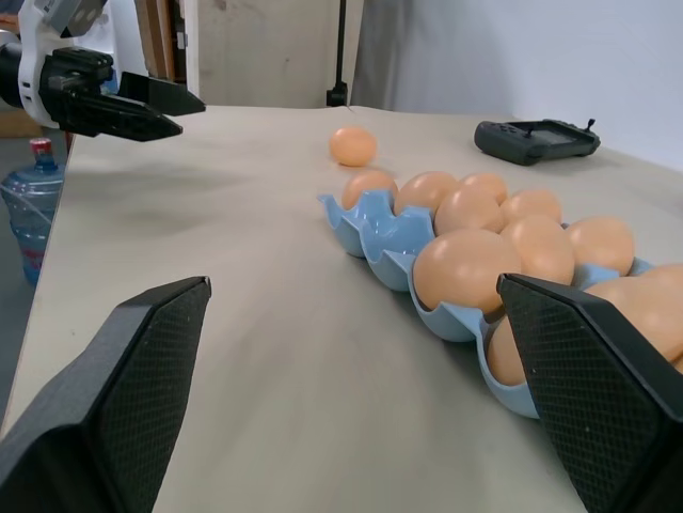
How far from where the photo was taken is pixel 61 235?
10.29 inches

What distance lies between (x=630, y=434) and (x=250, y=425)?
4.91 inches

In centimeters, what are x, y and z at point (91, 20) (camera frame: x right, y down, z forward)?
(-18.6, -17.6, 31.8)

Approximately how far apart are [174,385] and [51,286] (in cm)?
17.9

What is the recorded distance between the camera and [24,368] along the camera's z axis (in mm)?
168

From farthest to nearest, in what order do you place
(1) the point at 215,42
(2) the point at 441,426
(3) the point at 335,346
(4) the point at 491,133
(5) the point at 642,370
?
(1) the point at 215,42 → (4) the point at 491,133 → (3) the point at 335,346 → (2) the point at 441,426 → (5) the point at 642,370

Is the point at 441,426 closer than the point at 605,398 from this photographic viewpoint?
No

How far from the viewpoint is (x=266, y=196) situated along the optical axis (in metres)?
0.350

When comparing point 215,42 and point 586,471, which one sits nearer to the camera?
point 586,471

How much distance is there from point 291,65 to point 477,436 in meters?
1.048

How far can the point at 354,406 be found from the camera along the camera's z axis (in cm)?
16.7

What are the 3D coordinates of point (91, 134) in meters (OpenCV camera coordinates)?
(-0.185, -0.089, 0.317)

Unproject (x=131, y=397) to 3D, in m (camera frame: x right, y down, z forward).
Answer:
(-0.031, 0.022, 0.063)

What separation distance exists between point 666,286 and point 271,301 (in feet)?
0.604

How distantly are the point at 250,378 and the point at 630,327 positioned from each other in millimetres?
140

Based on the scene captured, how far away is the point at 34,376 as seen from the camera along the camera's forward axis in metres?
0.165

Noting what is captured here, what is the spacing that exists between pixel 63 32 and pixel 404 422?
13.46 inches

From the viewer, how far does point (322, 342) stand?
19.9 centimetres

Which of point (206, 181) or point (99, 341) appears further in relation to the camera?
point (206, 181)

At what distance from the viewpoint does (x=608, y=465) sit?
64mm

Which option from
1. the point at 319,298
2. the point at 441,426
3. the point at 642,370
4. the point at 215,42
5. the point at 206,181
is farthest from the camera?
the point at 215,42

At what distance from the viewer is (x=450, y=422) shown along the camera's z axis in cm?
16.5

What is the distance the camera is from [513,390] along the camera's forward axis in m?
0.153
